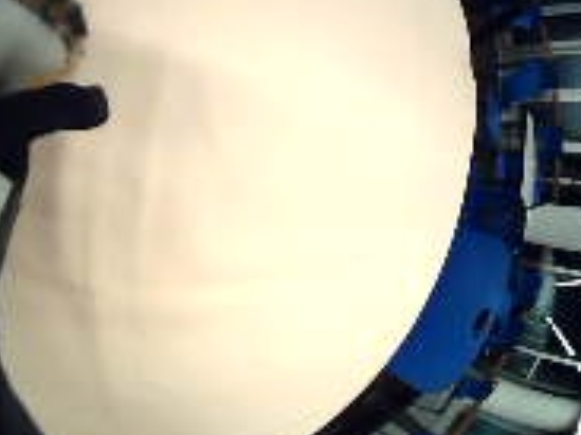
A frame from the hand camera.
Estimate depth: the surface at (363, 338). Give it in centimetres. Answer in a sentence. From where the picture was taken, the surface at (363, 338) is about 25.5 centimetres away.
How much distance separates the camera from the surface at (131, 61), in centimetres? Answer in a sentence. The surface at (131, 61) appears at a camera distance of 7.9 centimetres.
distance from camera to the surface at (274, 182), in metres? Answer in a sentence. The surface at (274, 182) is at a depth of 0.141 metres.
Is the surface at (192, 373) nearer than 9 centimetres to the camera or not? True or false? False
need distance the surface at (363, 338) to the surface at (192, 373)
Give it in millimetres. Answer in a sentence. Taking depth into account, the surface at (363, 338) and the surface at (192, 373) are 189 millimetres apart.
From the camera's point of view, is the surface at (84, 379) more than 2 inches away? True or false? True
